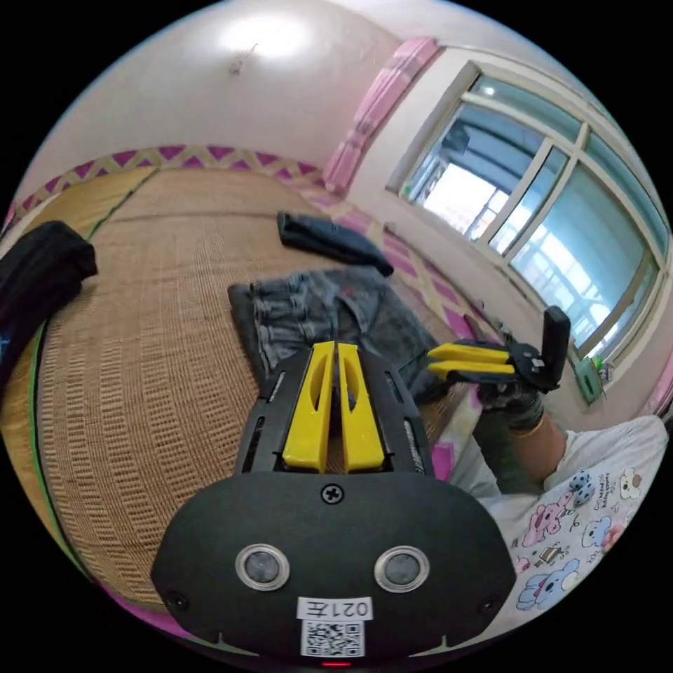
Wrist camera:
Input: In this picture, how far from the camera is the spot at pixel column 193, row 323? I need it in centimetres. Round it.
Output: 24 cm or so.
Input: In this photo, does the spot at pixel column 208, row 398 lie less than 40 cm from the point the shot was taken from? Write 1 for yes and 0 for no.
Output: 1
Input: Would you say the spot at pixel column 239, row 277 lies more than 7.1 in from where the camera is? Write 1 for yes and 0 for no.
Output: 1
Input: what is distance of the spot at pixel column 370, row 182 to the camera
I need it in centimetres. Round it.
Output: Roughly 123 cm from the viewpoint.
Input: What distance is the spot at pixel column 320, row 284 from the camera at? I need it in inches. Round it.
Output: Roughly 12 in from the viewpoint.
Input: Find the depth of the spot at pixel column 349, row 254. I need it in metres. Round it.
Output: Roughly 0.54 m from the viewpoint.
